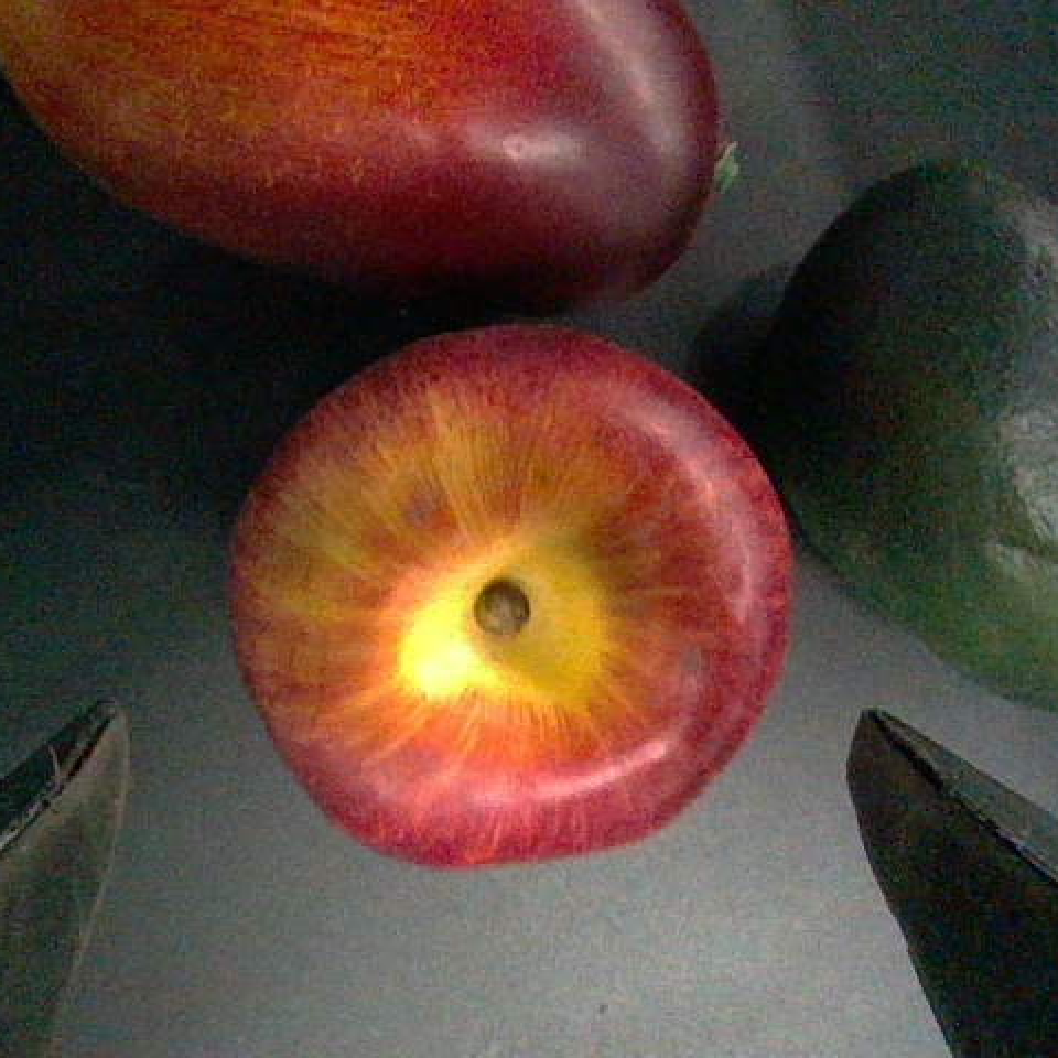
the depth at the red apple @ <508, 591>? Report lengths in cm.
10.0 cm.
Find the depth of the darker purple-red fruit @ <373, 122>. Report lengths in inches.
3.9 in.
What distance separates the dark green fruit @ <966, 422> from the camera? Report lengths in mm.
117 mm.
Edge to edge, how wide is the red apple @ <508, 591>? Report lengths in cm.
6.5 cm.
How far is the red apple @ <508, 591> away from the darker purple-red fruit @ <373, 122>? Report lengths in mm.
56 mm.
